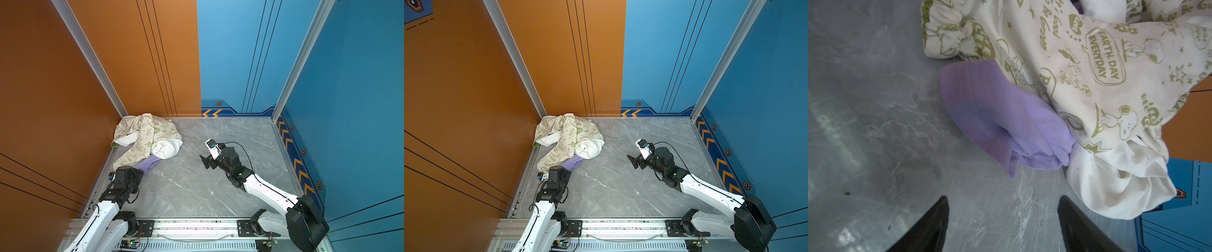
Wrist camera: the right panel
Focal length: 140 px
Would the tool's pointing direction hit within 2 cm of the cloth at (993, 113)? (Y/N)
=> N.
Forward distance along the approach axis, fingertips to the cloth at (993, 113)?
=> Around 3.9 cm to go.
